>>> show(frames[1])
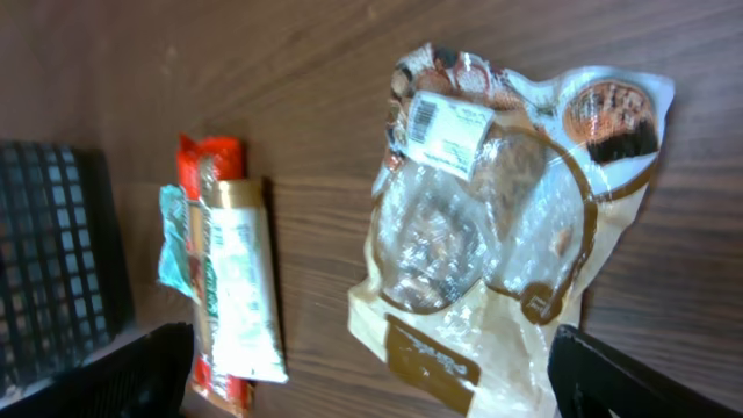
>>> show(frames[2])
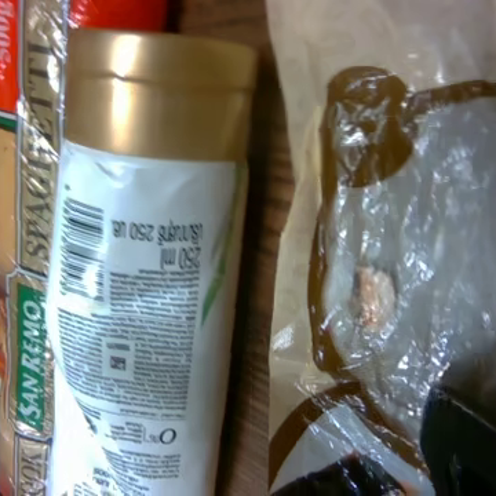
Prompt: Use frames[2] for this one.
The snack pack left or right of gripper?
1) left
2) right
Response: 2

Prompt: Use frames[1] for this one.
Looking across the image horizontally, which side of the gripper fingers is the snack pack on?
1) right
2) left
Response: 1

